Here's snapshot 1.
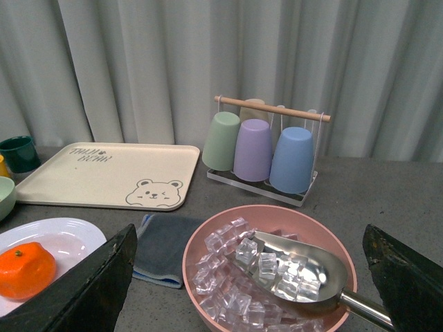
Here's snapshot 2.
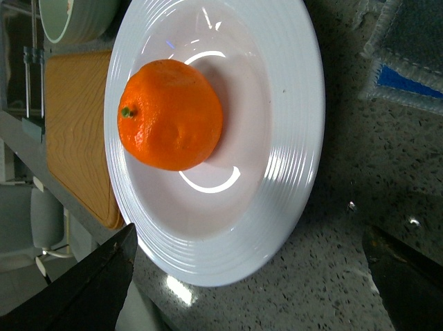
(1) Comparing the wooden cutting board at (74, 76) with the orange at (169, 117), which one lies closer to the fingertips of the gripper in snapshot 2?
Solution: orange
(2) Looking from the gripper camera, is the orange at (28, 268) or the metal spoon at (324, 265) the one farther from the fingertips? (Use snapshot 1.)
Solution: orange
